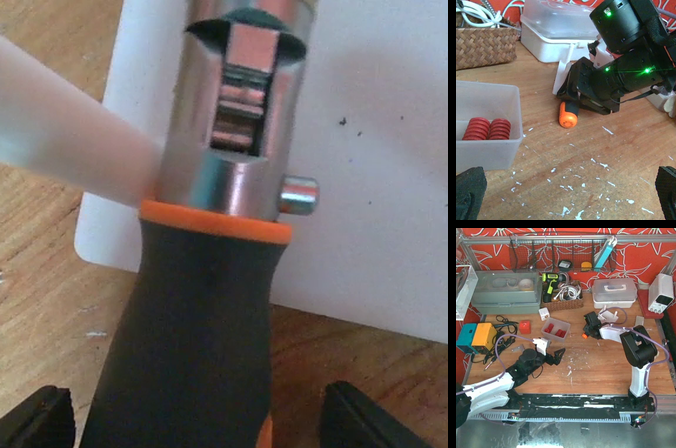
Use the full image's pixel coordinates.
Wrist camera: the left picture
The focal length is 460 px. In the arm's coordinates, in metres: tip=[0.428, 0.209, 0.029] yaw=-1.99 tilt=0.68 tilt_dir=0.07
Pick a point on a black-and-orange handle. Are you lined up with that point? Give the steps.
Black-and-orange handle: pixel (186, 358)
Spot straight below the gripper: (197, 406)
Error right in the picture ≈ 0.009 m (measured parallel to the ground, though from here the point appears left of the landing spot)
Error up in the picture ≈ 0.013 m
Picture right, in the arm's axes = (cos(yaw), sin(yaw)) = (cos(-1.99), sin(-1.99)) = (-0.407, -0.913)
Picture up, in the arm's axes = (-sin(yaw), cos(yaw)) = (0.913, -0.407)
Move = error right * picture right + error up * picture up = 0.009 * (-0.407, -0.913) + 0.013 * (0.913, -0.407) = (0.008, -0.014) m
Goal = tip + move = (0.428, 0.209) + (0.008, -0.014) = (0.436, 0.195) m
Distance to move = sqrt(0.008^2 + (-0.014)^2) = 0.016 m
Lined up (within 0.02 m)? 0.016 < 0.02, so yes
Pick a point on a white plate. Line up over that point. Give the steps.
White plate: pixel (433, 181)
Spot straight below the gripper: (197, 406)
Error right in the picture ≈ 0.047 m
Error up in the picture ≈ 0.043 m
Picture right, in the arm's axes = (cos(yaw), sin(yaw)) = (cos(-1.99), sin(-1.99)) = (-0.407, -0.913)
Picture up, in the arm's axes = (-sin(yaw), cos(yaw)) = (0.913, -0.407)
Move = error right * picture right + error up * picture up = 0.047 * (-0.407, -0.913) + 0.043 * (0.913, -0.407) = (0.020, -0.060) m
Goal = tip + move = (0.428, 0.209) + (0.020, -0.060) = (0.448, 0.149) m
Distance to move = sqrt(0.020^2 + (-0.060)^2) = 0.063 m
Lined up before the move (within 0.02 m)? 0.063 >= 0.02, so no
